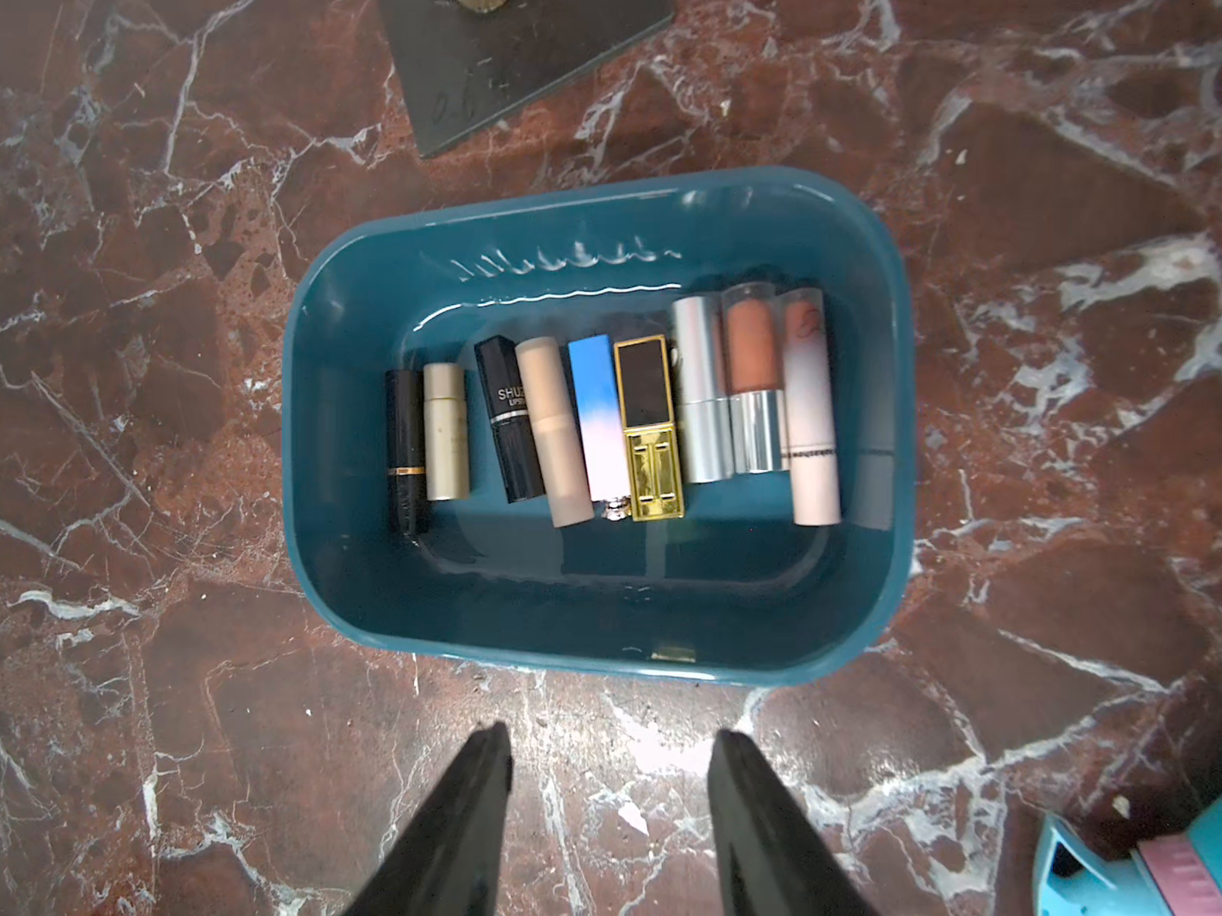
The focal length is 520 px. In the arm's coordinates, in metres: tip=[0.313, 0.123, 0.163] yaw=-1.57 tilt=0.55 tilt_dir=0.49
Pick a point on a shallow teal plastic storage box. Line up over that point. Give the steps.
Shallow teal plastic storage box: pixel (733, 595)
Going straight down, the gripper lands at: (698, 576)
Offset right in the image ≈ 0.016 m
Offset up in the image ≈ -0.006 m
Image right, in the arm's axes = (cos(yaw), sin(yaw)) = (cos(-1.57), sin(-1.57)) = (0.001, -1.000)
Image up, in the arm's axes = (-sin(yaw), cos(yaw)) = (1.000, 0.001)
Move = offset right * image right + offset up * image up = 0.016 * (0.001, -1.000) + (-0.006) * (1.000, 0.001) = (-0.006, -0.016) m
New position = tip + move = (0.313, 0.123) + (-0.006, -0.016) = (0.307, 0.107) m
Distance to move = sqrt((-0.006)^2 + (-0.016)^2) = 0.017 m
Lined up before the move (within 0.02 m)? 0.017 < 0.02, so yes
